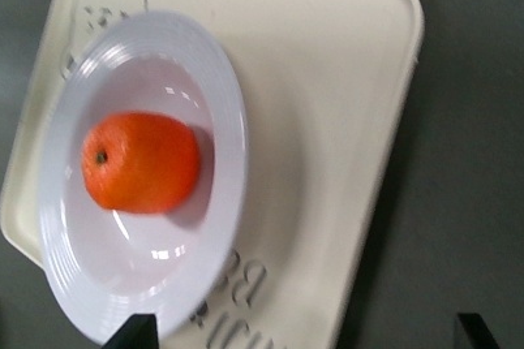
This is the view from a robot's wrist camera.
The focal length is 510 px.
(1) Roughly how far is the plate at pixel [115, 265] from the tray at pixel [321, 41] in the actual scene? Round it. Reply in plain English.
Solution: The distance is about 23 cm.
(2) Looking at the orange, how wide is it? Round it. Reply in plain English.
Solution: Probably around 7 cm.
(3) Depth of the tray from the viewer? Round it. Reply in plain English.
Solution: It's 30 cm away.
